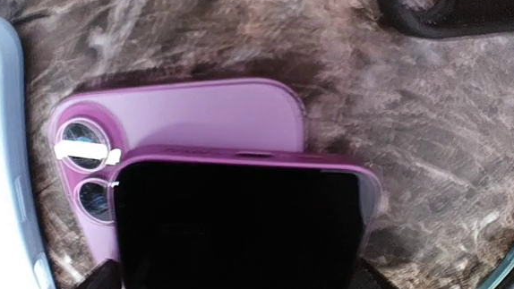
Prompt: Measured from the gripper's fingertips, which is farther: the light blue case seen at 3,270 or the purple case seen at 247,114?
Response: light blue case

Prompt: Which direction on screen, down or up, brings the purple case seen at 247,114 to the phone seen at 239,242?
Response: down

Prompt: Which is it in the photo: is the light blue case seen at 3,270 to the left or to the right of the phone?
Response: left

